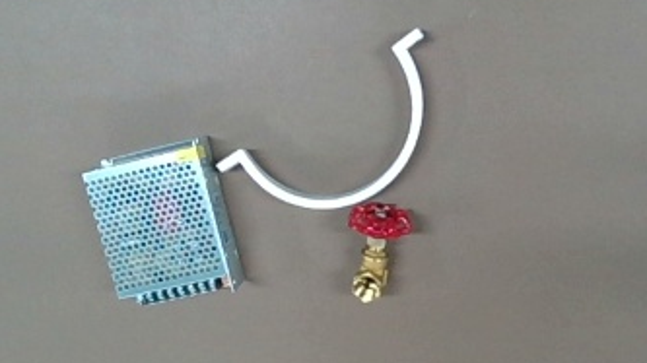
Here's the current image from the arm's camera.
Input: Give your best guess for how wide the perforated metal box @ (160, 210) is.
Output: That'd be about 4.1 inches.
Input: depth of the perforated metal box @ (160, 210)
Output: Approximately 24.0 inches.
